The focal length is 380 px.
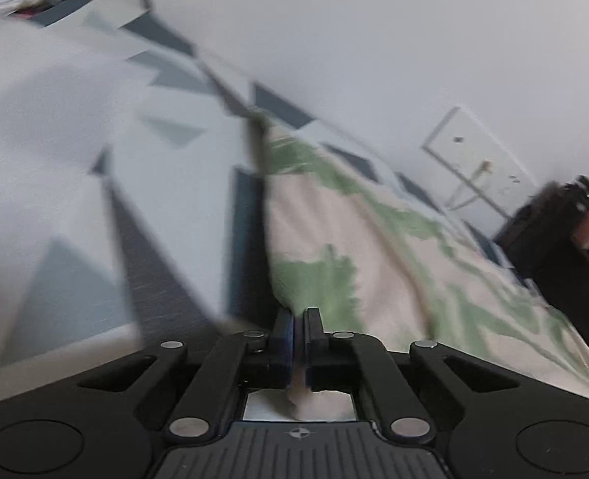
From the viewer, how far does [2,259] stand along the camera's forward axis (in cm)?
11.3

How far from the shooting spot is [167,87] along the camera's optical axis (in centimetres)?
30.9

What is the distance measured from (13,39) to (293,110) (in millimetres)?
355

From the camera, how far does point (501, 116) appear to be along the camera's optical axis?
562mm

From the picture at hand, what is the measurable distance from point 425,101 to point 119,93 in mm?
464

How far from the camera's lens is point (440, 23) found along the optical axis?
1.542 feet

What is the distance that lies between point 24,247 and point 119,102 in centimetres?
15.7

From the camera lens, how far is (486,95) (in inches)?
21.29

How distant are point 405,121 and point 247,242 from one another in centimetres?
44.4

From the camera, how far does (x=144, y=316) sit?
14.0 centimetres

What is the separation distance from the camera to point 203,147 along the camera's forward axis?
26.7 cm

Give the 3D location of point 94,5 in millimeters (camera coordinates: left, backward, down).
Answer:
(250, -353, -287)

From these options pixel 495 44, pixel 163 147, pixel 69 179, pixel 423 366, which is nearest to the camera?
pixel 423 366

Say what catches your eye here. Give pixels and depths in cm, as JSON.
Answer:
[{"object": "garment", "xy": [398, 256], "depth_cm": 24.6}, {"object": "black cabinet", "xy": [566, 256], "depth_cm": 68.1}, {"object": "patterned table cover", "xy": [175, 246], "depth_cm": 17.9}]

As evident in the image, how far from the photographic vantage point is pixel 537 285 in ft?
2.342

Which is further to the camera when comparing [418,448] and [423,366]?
[423,366]

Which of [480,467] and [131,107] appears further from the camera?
[131,107]

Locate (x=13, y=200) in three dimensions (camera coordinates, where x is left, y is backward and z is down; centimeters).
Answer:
(12.4, -13.3, -1.6)
